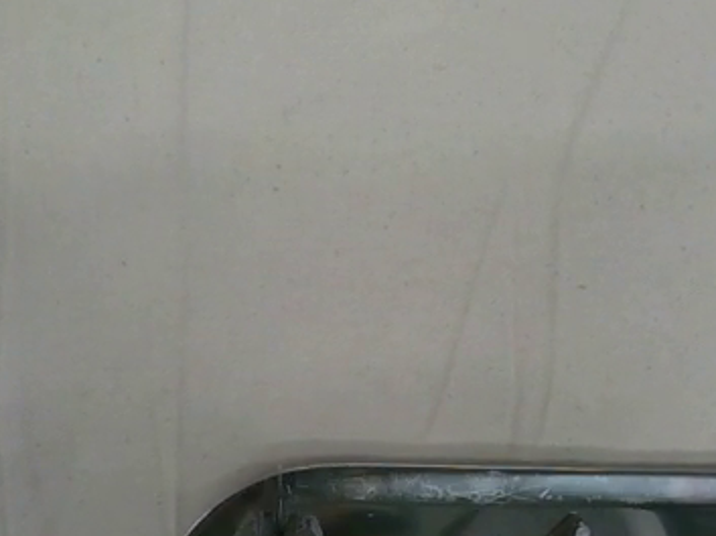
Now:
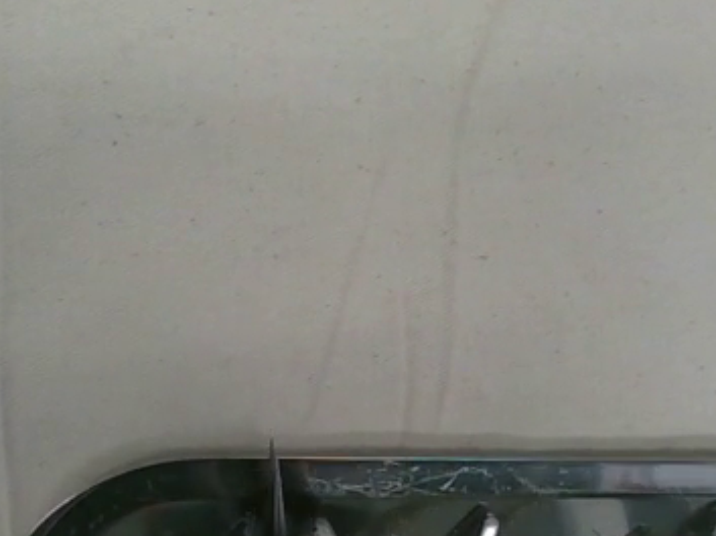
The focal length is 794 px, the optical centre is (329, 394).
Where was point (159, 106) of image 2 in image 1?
[313, 159]
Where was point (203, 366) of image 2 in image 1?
[342, 376]
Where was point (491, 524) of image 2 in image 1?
[583, 532]
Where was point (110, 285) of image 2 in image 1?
[267, 306]
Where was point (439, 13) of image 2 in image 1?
[546, 81]
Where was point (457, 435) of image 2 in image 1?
[557, 442]
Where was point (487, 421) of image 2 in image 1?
[584, 430]
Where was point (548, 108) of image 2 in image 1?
[639, 160]
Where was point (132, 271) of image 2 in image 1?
[286, 294]
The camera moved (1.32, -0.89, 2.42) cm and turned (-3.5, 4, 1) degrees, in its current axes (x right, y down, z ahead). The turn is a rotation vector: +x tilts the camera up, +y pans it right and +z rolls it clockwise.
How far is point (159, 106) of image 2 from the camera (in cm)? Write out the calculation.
Same point in image 1: (313, 159)
Lens distortion: small
Without the rotation = (313, 159) rotated by (3.5, -4, -1) degrees = (252, 105)
Shift in x = 252 − 159 = 93 px
Pixels from centre = 252 − 329 = -77 px
Depth = (focal length × move right − pixels from centre × move ahead) / shift = (794 × 1.32 − (-77) × 2.42) / 93 = (1048.08 − (-186.34)) / 93 = 1234.42 / 93 = 13.3 cm
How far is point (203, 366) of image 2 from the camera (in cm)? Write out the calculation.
Same point in image 1: (342, 376)
Lens distortion: small
Without the rotation = (342, 376) rotated by (3.5, -4, -1) degrees = (286, 328)
Shift in x = 286 − 203 = 83 px
Pixels from centre = 286 − 329 = -43 px
Depth = (focal length × move right − pixels from centre × move ahead) / shift = (794 × 1.32 − (-43) × 2.42) / 83 = (1048.08 − (-104.06)) / 83 = 1152.14 / 83 = 13.9 cm
